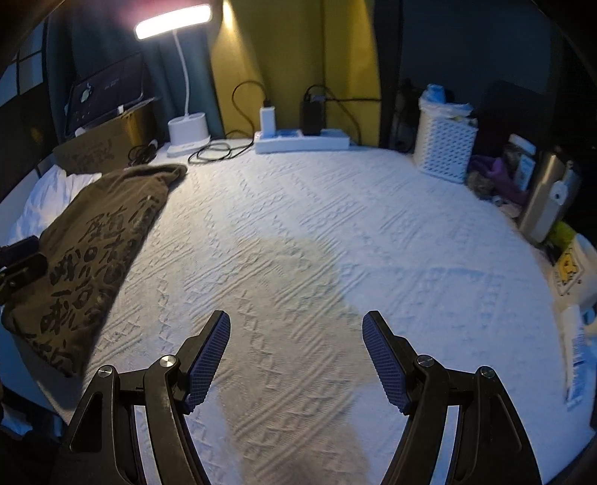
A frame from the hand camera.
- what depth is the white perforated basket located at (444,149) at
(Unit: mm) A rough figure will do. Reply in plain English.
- The distance between the lens and the white perforated basket located at (444,149) is 349 mm.
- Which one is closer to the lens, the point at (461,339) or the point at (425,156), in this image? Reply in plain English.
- Of the point at (461,339) and the point at (425,156), nearest the camera position is the point at (461,339).
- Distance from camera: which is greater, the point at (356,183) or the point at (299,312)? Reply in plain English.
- Of the point at (356,183) and the point at (299,312), the one farther from the camera is the point at (356,183).
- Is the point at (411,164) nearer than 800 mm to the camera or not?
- yes
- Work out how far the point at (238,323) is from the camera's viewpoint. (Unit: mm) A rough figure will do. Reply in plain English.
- The z-distance from the camera to the point at (238,323) is 175 mm.
